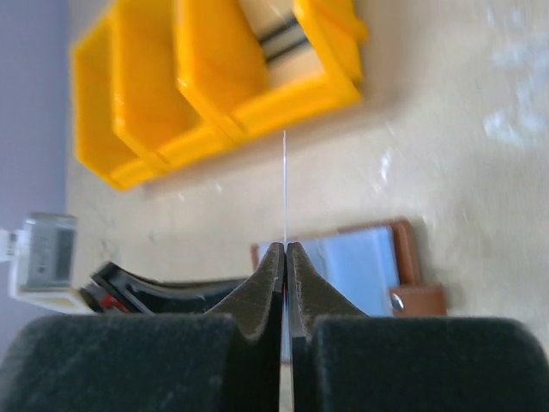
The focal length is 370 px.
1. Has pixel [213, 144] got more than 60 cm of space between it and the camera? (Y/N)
N.
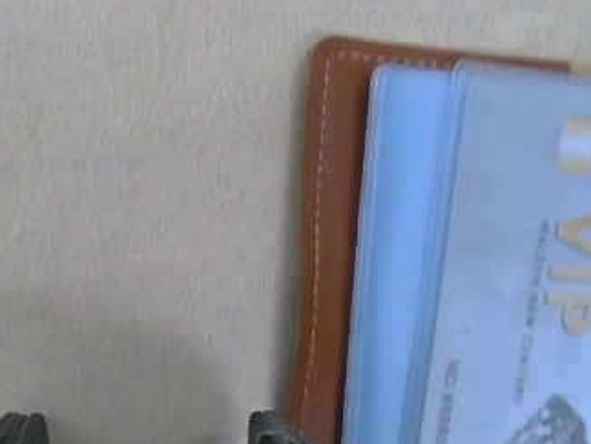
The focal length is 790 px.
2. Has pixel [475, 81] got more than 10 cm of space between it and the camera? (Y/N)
Y.
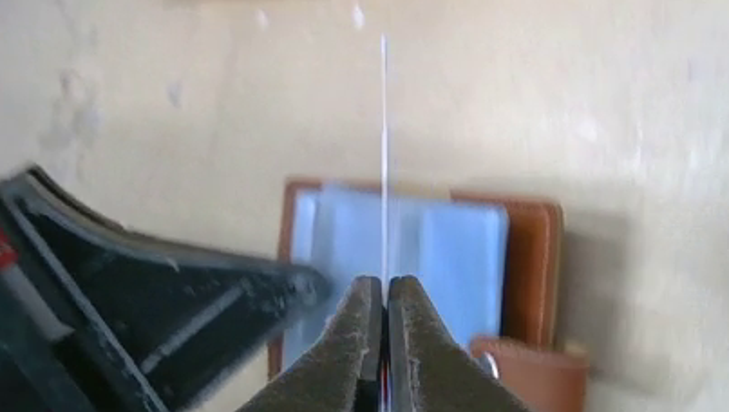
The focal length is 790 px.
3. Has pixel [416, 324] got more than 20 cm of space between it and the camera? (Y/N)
N.
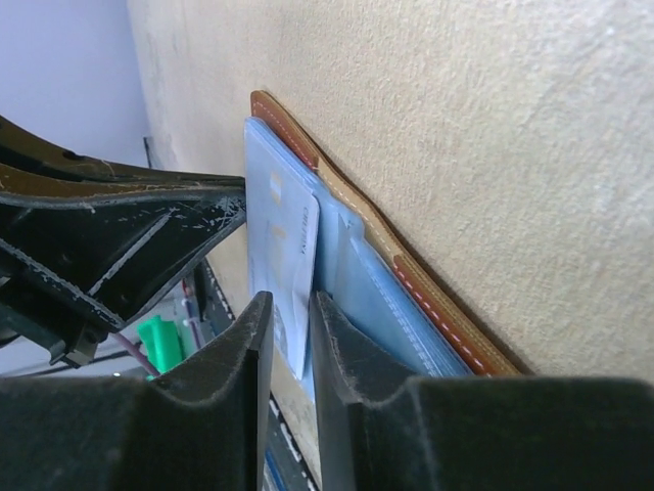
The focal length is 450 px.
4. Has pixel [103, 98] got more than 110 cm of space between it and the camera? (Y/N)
N.
